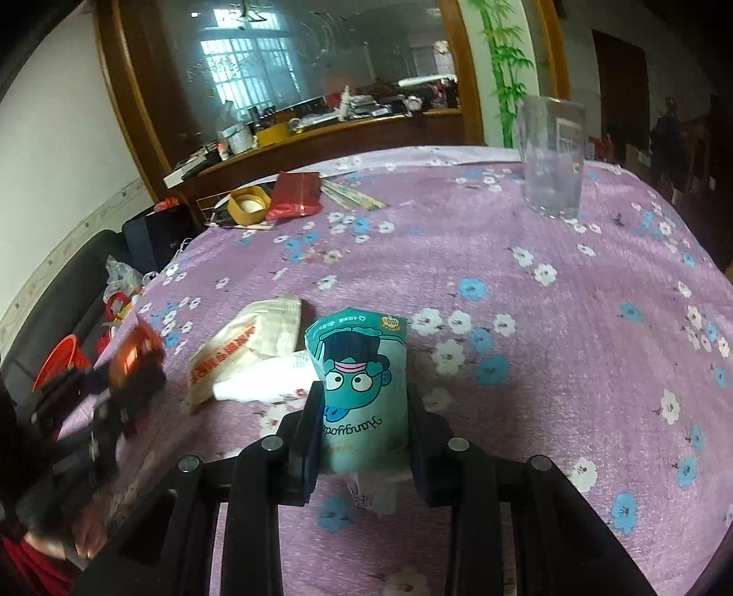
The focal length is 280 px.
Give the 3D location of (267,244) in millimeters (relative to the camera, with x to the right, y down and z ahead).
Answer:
(-131, -102, 368)

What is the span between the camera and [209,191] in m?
0.936

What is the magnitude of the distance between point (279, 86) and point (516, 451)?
1111 mm

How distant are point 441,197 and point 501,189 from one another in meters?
0.095

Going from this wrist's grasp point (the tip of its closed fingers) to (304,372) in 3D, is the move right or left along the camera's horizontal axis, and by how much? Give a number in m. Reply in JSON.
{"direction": "left", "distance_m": 0.036}

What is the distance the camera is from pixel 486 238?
0.877 feet

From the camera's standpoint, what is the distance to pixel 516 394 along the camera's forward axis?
5.98 inches

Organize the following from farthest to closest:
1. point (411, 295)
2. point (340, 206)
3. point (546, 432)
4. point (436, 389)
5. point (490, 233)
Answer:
point (340, 206), point (490, 233), point (411, 295), point (436, 389), point (546, 432)

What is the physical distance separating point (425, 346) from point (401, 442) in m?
0.112

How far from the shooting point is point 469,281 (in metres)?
0.230

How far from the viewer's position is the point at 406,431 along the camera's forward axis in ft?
0.309

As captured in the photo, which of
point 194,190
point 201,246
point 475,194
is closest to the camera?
point 475,194

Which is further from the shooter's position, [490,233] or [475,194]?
[475,194]

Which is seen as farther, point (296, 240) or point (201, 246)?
point (201, 246)

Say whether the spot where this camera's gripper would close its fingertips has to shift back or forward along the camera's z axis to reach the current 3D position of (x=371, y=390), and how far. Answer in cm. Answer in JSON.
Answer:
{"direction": "back", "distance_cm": 2.9}

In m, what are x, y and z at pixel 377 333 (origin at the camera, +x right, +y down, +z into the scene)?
(0.007, 0.007, 0.121)

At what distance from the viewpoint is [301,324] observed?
0.764 ft

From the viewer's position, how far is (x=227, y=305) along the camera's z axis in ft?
0.944

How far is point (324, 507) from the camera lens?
0.130m

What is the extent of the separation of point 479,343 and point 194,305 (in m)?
0.317

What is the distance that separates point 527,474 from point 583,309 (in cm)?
18.4

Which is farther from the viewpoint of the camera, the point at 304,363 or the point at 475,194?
the point at 475,194

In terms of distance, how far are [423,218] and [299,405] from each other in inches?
9.94

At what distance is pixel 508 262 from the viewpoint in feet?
0.773

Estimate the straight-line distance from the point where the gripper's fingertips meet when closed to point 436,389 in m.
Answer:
0.064

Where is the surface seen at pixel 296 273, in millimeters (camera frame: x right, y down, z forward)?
(-69, -47, 293)

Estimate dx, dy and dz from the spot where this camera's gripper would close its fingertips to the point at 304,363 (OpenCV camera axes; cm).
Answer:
(-3.6, -0.8, 4.0)
